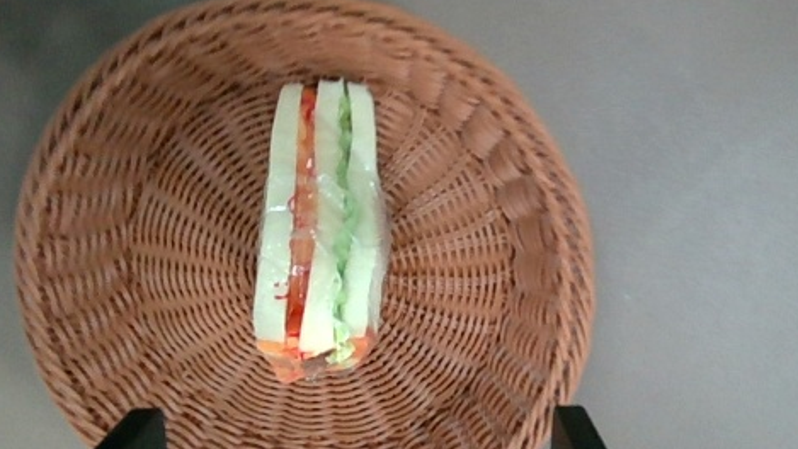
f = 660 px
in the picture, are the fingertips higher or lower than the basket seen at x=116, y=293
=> lower
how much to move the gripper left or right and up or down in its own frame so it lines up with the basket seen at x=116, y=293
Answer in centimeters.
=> 17 centimeters left and 4 centimeters down
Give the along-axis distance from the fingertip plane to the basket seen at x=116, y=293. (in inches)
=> about 8 inches
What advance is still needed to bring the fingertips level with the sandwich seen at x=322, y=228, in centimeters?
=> about 12 centimeters
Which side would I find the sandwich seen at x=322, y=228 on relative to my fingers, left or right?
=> left
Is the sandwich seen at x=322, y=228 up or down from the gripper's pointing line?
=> up
